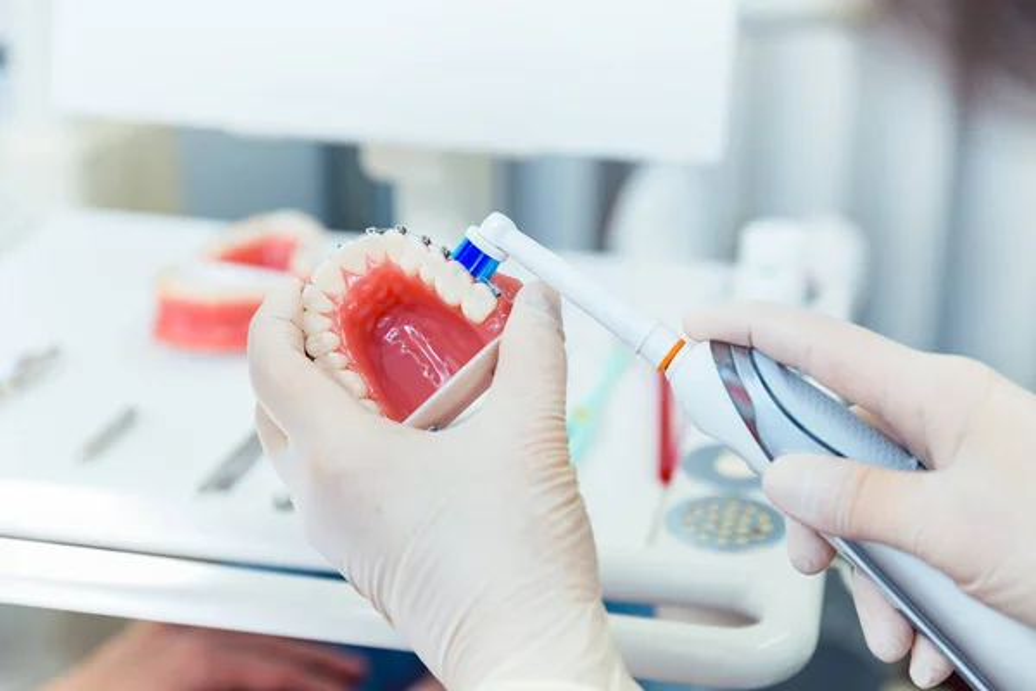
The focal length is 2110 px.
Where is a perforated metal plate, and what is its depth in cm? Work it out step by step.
Location: (726, 524)
Edges: (667, 520), (783, 527)
Apparent size = √((783 − 667)² + (527 − 520)²) = 116 px
Real size ≈ 4.8 cm
Depth = focal length × real size / apparent size = 2110 × 4.8 / 116 = 87.3 cm
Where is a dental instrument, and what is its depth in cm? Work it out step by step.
Location: (667, 432)
Edges: (663, 374), (667, 484)
Apparent size = √((667 − 663)² + (484 − 374)²) = 110 px
Real size ≈ 4.8 cm
Depth = focal length × real size / apparent size = 2110 × 4.8 / 110 = 92.1 cm
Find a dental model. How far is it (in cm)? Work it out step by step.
Location: (404, 323)
Edges: (304, 289), (494, 356)
Apparent size = √((494 − 304)² + (356 − 289)²) = 201 px
Real size ≈ 7.3 cm
Depth = focal length × real size / apparent size = 2110 × 7.3 / 201 = 76.6 cm
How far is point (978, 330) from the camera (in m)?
1.290
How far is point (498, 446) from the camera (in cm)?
70.4
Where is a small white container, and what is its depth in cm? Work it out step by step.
Location: (772, 261)
Edges: (767, 299), (779, 218)
Apparent size = √((779 − 767)² + (299 − 218)²) = 82 px
Real size ≈ 4.1 cm
Depth = focal length × real size / apparent size = 2110 × 4.1 / 82 = 105.5 cm
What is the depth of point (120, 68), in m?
1.076
